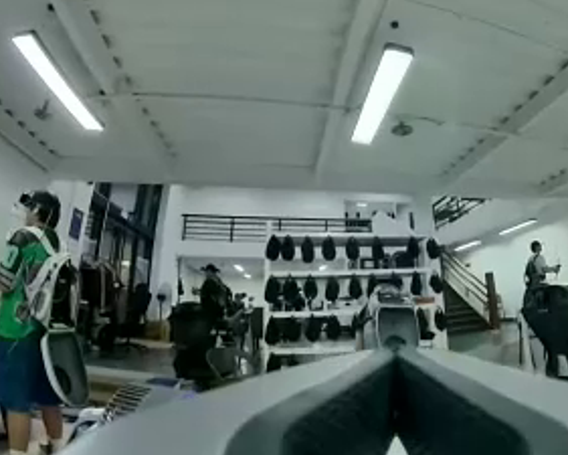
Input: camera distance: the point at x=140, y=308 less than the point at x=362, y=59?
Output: no
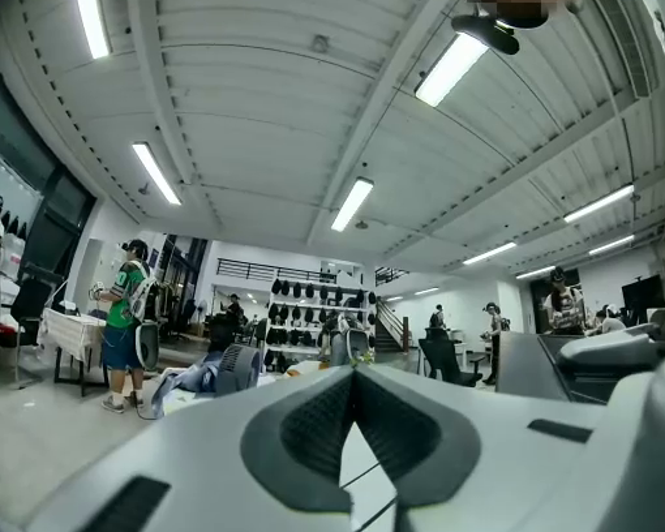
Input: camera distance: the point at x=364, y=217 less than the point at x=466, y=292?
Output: yes
